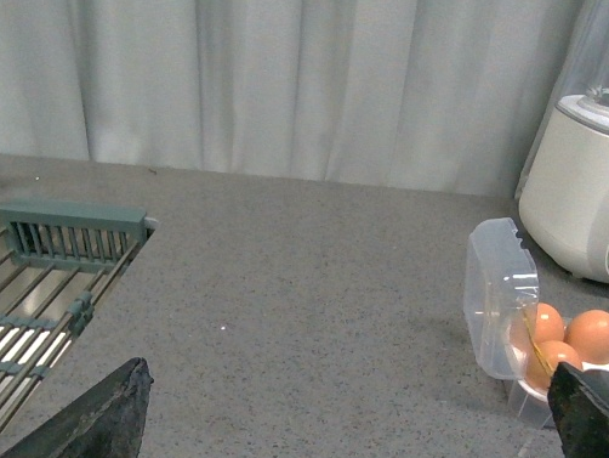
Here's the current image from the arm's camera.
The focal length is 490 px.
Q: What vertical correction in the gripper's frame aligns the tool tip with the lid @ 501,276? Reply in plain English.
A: The TCP, moving up or down in the gripper's frame to center on the lid @ 501,276, needs to go 8 cm down.
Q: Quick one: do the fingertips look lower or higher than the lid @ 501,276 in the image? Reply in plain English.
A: The fingertips are lower in the image.
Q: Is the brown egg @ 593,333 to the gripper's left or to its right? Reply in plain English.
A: To center on the brown egg @ 593,333, the arm must translate right.
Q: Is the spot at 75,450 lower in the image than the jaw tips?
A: Yes.
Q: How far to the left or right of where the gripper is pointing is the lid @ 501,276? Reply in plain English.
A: The lateral offset of the lid @ 501,276 from the gripper fingertips is 12 cm right.
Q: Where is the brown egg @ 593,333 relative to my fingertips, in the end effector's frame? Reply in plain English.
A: The fingertips will meet the brown egg @ 593,333 after a gripper-frame move of 22 cm right, 16 cm down and 23 cm forward.
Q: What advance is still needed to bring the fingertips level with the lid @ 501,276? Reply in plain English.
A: The axial distance from the jaws to the lid @ 501,276 is 20 cm.
